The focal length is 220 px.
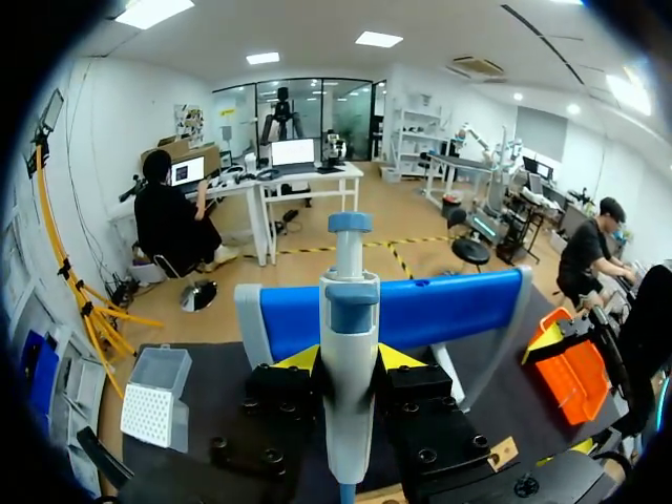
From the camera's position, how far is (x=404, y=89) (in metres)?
3.317

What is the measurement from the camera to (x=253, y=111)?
409.1 centimetres

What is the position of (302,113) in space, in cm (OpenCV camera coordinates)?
(-105.4, -359.0, 442.9)

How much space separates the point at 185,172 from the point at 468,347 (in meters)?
2.150

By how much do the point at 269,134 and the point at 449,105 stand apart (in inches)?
150.04

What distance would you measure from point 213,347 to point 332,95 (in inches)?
228.03

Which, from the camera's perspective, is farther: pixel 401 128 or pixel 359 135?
pixel 359 135

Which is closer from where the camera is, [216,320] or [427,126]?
[216,320]

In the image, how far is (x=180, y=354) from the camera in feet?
1.066

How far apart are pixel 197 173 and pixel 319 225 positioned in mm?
1443

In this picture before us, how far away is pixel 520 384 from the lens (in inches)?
12.30

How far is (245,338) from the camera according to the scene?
16.3 centimetres

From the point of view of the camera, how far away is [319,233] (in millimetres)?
2350

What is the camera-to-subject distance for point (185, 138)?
2747mm

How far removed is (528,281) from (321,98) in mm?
5779

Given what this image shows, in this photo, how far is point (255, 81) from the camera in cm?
362.3

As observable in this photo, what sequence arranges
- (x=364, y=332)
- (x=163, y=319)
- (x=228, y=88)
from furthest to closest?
1. (x=228, y=88)
2. (x=163, y=319)
3. (x=364, y=332)

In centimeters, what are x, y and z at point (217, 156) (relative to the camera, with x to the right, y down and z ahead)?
(-198.2, -163.3, 273.5)

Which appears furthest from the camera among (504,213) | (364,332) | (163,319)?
(504,213)

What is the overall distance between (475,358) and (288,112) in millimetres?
2986

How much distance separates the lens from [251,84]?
3.648 m

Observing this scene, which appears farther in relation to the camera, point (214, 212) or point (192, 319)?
point (214, 212)

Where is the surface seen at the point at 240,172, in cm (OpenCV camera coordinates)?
(-79.3, -67.8, 144.3)
